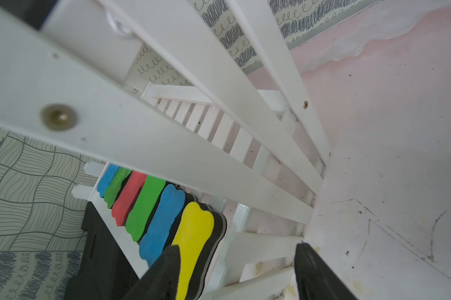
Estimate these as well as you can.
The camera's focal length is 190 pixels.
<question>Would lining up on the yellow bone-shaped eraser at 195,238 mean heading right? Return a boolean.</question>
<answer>false</answer>
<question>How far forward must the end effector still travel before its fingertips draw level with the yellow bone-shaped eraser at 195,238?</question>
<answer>That'd be 0.048 metres.</answer>
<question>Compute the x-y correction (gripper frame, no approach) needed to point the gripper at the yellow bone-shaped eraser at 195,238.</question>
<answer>Move 0.034 metres left and 0.048 metres down.</answer>
